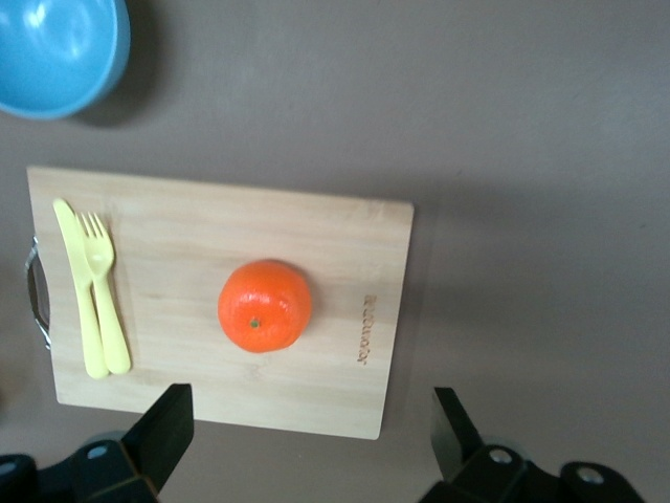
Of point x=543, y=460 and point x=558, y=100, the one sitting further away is point x=543, y=460.
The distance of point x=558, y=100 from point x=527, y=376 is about 0.253 metres.
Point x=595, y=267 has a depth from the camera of 0.362 metres.
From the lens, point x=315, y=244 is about 0.351 metres away.
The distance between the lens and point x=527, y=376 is 0.394 metres.
